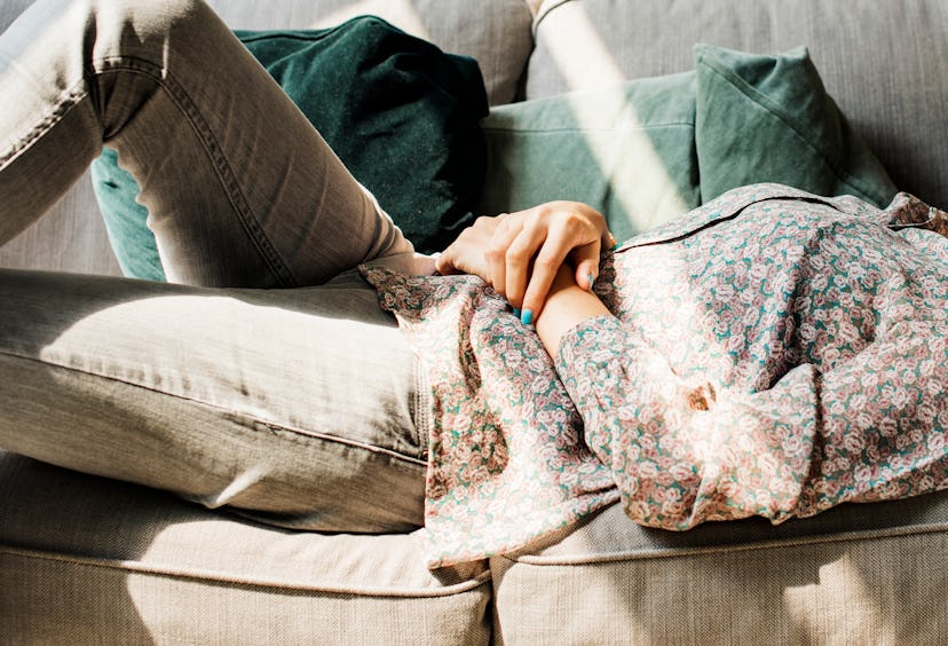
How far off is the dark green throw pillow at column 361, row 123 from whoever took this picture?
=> 1.10 m
